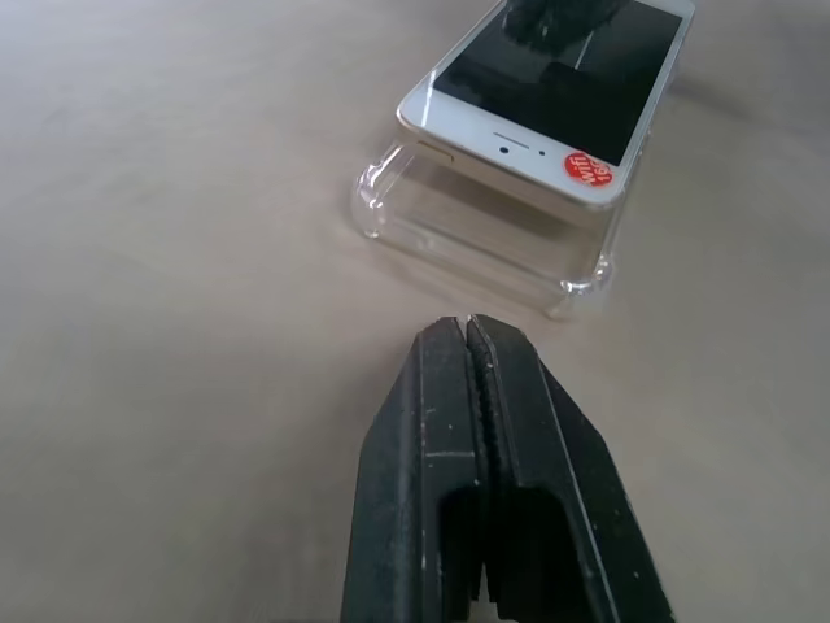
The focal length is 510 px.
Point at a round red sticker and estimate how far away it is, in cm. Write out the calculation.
Location: (586, 169)
Endpoints: (565, 158), (610, 181)
Span in the image = √((610 - 565)² + (181 - 158)²) = 51 px
Physical span ≈ 1.1 cm
Depth = focal length · physical span / span in the image = 510 · 1.1 / 51 = 11.0 cm
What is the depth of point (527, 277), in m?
0.115
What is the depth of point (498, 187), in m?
0.110
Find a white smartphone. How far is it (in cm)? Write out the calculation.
Location: (558, 116)
Endpoints: (464, 38), (654, 109)
Span in the image = √((654 - 464)² + (109 - 38)²) = 203 px
Physical span ≈ 5.2 cm
Depth = focal length · physical span / span in the image = 510 · 5.2 / 203 = 13.1 cm
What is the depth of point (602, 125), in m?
0.121
